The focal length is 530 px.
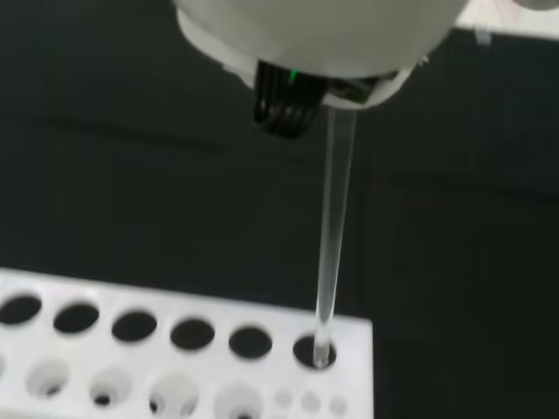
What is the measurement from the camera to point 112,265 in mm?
402

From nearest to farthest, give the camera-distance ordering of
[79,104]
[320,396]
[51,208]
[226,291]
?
1. [320,396]
2. [226,291]
3. [51,208]
4. [79,104]

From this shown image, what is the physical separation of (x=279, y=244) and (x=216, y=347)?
0.591 feet

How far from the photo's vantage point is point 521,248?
452 millimetres

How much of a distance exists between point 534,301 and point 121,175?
0.357 m

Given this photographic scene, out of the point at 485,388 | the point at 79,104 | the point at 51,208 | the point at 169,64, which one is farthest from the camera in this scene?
the point at 169,64

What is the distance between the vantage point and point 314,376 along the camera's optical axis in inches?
9.87

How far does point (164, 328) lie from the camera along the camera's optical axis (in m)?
0.264

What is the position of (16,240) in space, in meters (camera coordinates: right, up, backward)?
(-0.204, -0.023, -0.413)

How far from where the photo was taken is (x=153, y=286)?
391 millimetres

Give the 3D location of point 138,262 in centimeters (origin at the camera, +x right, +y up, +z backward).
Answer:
(-10.9, -4.0, -40.7)

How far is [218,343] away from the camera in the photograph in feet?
0.851

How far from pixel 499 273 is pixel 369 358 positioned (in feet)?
0.700

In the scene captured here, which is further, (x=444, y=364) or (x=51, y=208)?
(x=51, y=208)

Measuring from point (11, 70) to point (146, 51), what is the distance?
0.149 meters

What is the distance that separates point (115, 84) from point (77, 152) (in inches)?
4.89

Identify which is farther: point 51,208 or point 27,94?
point 27,94

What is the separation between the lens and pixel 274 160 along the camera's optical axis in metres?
0.512

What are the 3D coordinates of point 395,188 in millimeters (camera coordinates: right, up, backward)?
(105, 21, -497)

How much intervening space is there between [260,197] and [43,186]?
7.30 inches

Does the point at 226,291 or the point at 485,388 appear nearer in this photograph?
the point at 485,388

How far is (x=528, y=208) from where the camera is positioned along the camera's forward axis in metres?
0.491

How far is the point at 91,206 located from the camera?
1.464ft
